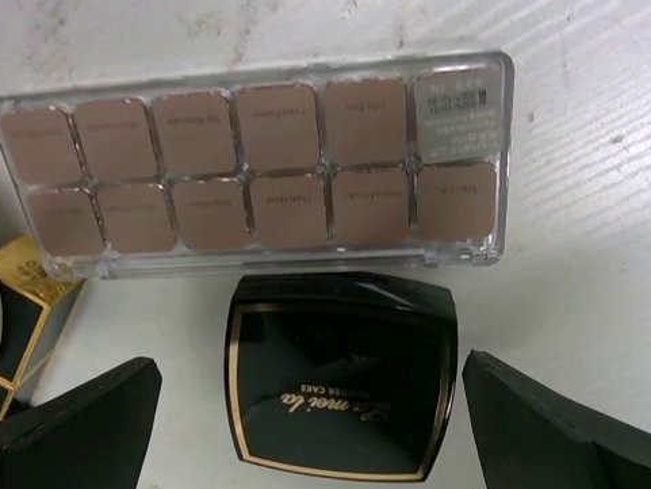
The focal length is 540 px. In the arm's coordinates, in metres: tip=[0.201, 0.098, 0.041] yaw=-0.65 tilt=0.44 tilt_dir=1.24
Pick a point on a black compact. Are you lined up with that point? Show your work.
Black compact: pixel (340, 360)
Going straight down, the gripper lands at: (310, 365)
Error right in the image ≈ 0.008 m
Error up in the image ≈ 0.002 m
Image right, in the arm's axes = (cos(yaw), sin(yaw)) = (cos(-0.65), sin(-0.65)) = (0.796, -0.605)
Image up, in the arm's axes = (-sin(yaw), cos(yaw)) = (0.605, 0.796)
Move = error right · image right + error up · image up = 0.008 · (0.796, -0.605) + 0.002 · (0.605, 0.796) = (0.008, -0.003) m
Goal = tip + move = (0.201, 0.098) + (0.008, -0.003) = (0.209, 0.095) m
Length of the move = √(0.008² + (-0.003)²) = 0.009 m
Lined up (within 0.02 m)? 0.009 < 0.02, so yes
